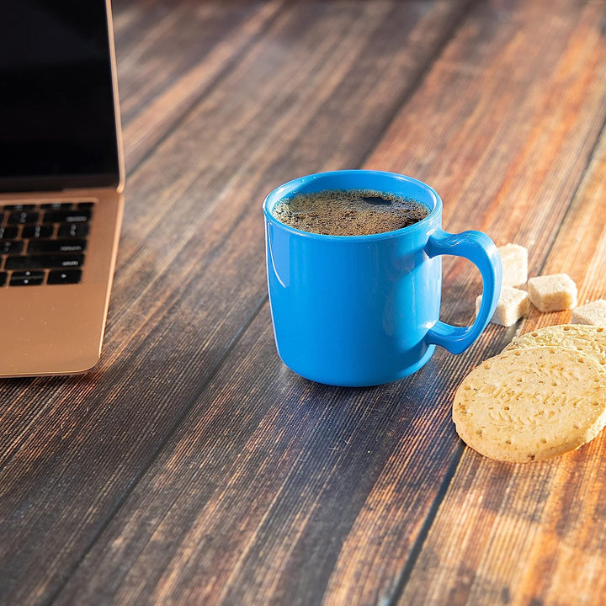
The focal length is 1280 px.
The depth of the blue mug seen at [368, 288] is 21.9 inches.
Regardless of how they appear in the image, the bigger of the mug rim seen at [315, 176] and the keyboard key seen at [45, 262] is the mug rim.
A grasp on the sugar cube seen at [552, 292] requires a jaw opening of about 0.7 inches.
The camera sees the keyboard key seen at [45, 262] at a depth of 26.3 inches.
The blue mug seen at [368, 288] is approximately 3.7 inches in width.
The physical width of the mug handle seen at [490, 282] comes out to 1.3 inches.
